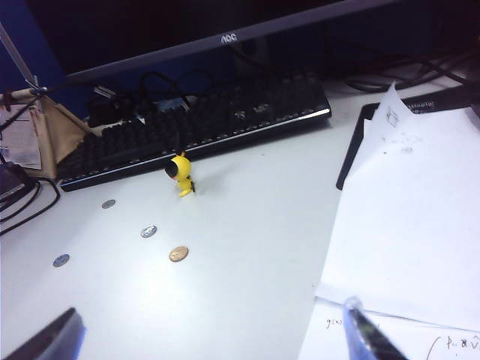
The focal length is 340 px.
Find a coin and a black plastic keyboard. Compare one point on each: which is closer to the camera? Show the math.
Coin: pixel (178, 253), depth ~ 34.5 cm
Black plastic keyboard: pixel (262, 108), depth ~ 49.2 cm
Compare the depths: 34.5 < 49.2
Closer: coin
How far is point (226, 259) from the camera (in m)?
0.320
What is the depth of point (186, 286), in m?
0.306
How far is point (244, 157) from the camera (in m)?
0.472
